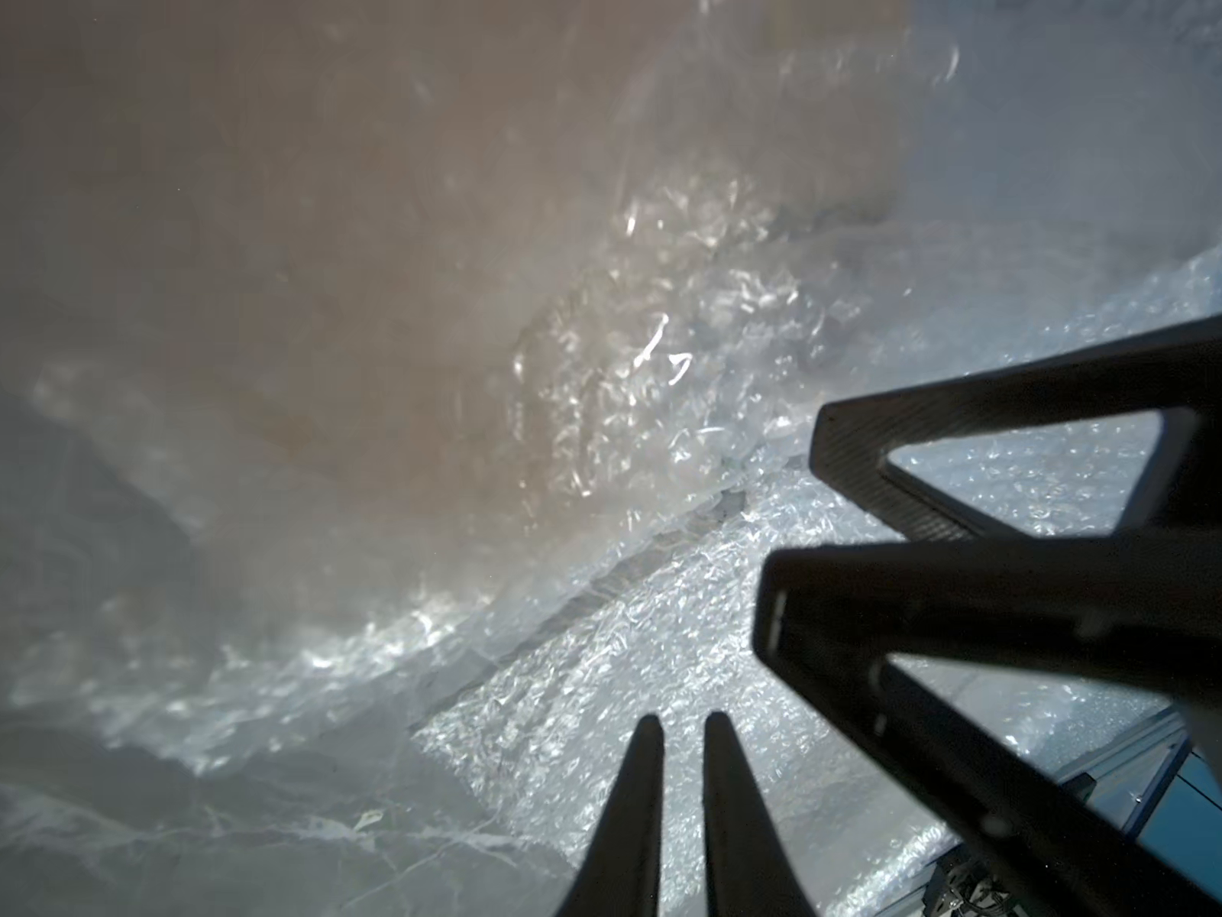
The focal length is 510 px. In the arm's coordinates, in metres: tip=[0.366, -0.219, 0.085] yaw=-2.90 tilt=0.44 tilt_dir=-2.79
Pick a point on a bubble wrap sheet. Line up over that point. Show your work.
Bubble wrap sheet: at (436, 291)
Where the gripper would land: (589, 544)
Error right in the image ≈ -0.028 m
Error up in the image ≈ 0.070 m
Image right, in the arm's axes = (cos(yaw), sin(yaw)) = (cos(-2.90), sin(-2.90)) = (-0.971, -0.239)
Image up, in the arm's axes = (-sin(yaw), cos(yaw)) = (0.239, -0.971)
Move = error right × image right + error up × image up = -0.028 × (-0.971, -0.239) + 0.070 × (0.239, -0.971) = (0.044, -0.061) m
New position = tip + move = (0.366, -0.219) + (0.044, -0.061) = (0.410, -0.280) m
Length of the move = √(0.044² + (-0.061)²) = 0.075 m
Lined up before moving (within 0.02 m)? 0.075 ≥ 0.02, so no
